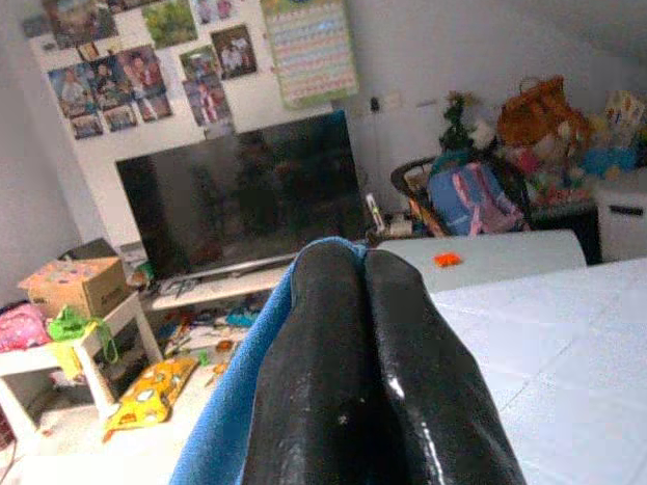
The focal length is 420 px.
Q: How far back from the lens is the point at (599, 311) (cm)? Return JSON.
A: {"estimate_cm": 56.0}
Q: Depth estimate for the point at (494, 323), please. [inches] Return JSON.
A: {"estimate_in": 23.1}
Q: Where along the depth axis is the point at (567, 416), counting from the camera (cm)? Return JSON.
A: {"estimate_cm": 40.9}
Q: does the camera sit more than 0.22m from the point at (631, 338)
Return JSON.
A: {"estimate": true}
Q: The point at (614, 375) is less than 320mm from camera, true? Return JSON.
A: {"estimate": false}
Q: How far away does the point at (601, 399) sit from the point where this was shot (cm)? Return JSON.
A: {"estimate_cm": 42.0}
